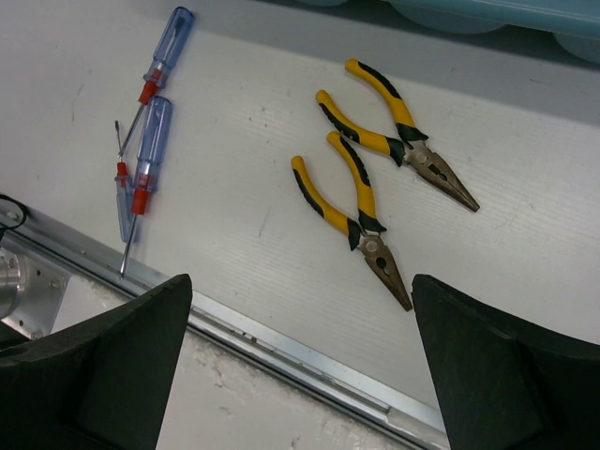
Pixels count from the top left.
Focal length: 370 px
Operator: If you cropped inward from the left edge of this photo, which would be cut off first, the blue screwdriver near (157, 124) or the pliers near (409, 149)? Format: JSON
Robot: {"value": "the blue screwdriver"}
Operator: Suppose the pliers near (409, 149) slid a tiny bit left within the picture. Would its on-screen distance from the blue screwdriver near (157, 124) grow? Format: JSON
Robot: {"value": "no"}
